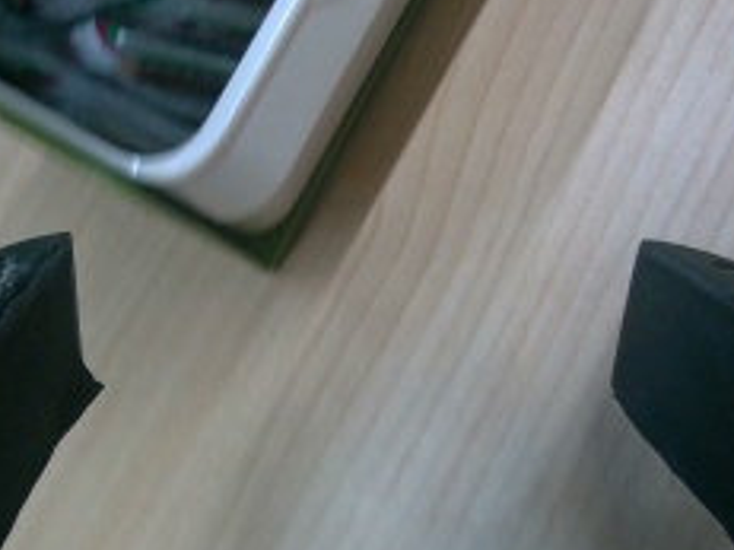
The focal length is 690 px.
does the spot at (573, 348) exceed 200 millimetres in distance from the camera No
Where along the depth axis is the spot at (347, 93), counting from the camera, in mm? 145 millimetres
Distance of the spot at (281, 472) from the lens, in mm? 166 millimetres
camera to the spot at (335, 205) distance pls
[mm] 187 millimetres
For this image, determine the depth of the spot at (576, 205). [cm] 14.9 centimetres
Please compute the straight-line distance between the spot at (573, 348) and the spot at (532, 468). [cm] 2.4 centimetres
